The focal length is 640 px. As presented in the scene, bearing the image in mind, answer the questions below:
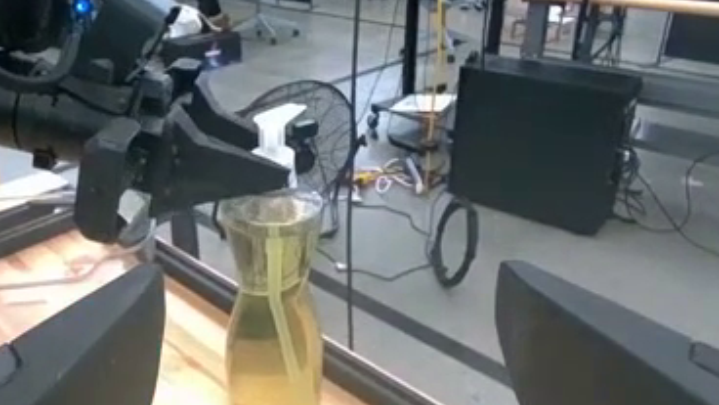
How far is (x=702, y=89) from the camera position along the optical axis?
7.898ft

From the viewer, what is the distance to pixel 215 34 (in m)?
4.495

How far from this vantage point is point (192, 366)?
53.1 centimetres

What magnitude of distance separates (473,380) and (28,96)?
1.600 metres

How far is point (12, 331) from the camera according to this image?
54.9 centimetres

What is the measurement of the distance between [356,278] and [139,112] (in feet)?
6.118

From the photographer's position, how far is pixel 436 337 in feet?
6.292

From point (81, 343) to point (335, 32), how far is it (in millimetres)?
5417

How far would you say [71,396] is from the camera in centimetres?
6.5

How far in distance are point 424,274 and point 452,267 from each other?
3.73 inches

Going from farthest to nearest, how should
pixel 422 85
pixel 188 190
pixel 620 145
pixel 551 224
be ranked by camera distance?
pixel 422 85 → pixel 551 224 → pixel 620 145 → pixel 188 190

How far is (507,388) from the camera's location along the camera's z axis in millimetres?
1741

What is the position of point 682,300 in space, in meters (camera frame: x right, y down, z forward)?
(1.007, 0.305, 2.150)

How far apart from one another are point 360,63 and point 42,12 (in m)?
4.234

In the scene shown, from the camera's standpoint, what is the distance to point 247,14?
221.72 inches

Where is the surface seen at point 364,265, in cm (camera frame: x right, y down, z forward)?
(0.9, 21.7, 225.1)

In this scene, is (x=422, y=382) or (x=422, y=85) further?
(x=422, y=85)

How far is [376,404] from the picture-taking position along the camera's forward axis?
0.503 m

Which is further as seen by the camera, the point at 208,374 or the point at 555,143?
the point at 555,143

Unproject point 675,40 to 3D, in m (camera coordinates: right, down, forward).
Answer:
(1.909, -0.997, 4.106)

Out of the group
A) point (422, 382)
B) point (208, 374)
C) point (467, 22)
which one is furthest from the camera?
point (467, 22)

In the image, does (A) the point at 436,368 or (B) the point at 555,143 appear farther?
(B) the point at 555,143

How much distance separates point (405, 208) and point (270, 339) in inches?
88.47
